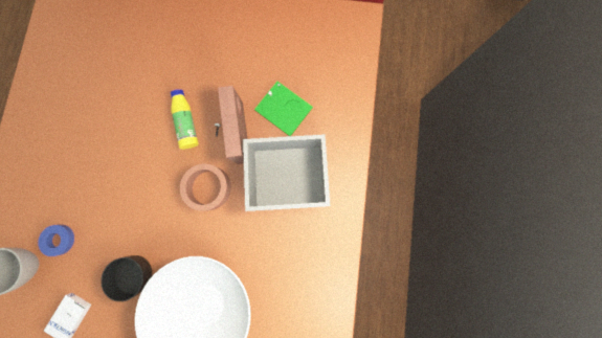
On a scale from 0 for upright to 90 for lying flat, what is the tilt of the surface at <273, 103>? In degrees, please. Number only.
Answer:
90
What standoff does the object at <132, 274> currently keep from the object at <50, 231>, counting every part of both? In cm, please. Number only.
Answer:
11.2
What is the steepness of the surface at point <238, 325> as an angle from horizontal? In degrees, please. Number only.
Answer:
50
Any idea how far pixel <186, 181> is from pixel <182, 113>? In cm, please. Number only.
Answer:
15.5
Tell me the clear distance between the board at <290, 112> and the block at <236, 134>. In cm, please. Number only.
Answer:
2.5
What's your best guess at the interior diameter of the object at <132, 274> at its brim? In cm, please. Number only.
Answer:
8.3
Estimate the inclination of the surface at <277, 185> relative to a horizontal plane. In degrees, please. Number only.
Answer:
0
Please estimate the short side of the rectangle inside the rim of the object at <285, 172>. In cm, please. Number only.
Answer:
12.6
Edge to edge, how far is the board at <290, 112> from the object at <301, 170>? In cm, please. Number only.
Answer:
2.2
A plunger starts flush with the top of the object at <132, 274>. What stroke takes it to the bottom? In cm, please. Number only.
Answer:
4.8
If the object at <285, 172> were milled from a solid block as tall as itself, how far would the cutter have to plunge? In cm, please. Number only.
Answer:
11.2
